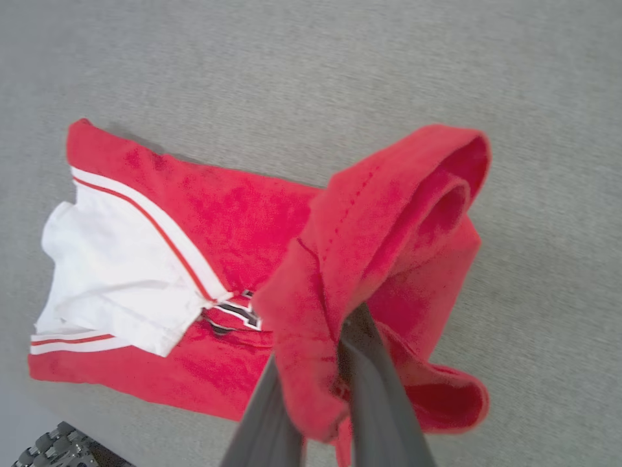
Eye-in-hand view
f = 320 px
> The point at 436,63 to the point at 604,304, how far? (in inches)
About 7.1 in, straight-line.
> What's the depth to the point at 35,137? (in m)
The camera is 0.295 m from the point at 35,137.
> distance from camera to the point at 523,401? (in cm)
17.2 cm or so.
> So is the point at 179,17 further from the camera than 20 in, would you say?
Nope.
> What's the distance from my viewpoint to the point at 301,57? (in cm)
I'd estimate 23.9 cm.
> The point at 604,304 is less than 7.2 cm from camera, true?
Nope.
